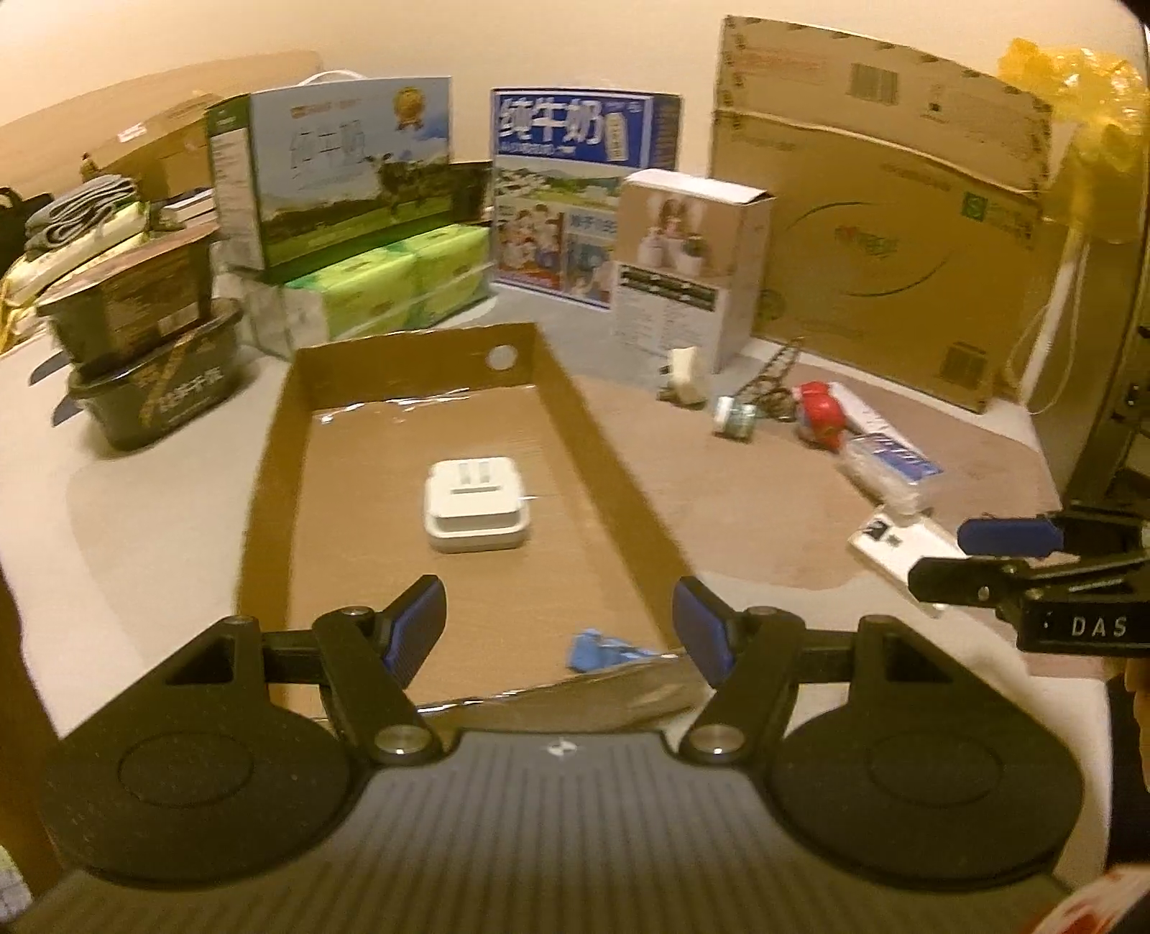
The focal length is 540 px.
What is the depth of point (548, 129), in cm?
56.3
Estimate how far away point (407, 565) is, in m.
0.315
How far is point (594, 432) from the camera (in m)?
0.353
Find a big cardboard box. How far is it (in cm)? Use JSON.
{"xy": [900, 163], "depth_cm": 42.1}
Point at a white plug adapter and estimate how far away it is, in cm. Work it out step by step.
Position in the image: (473, 501)
Edge pixels: (424, 508), (526, 501)
Size in the image = √((526 − 424)² + (508 − 501)²) = 102 px
Actual size ≈ 6.3 cm
Depth = focal length × actual size / size in the image = 540 × 6.3 / 102 = 33.4 cm
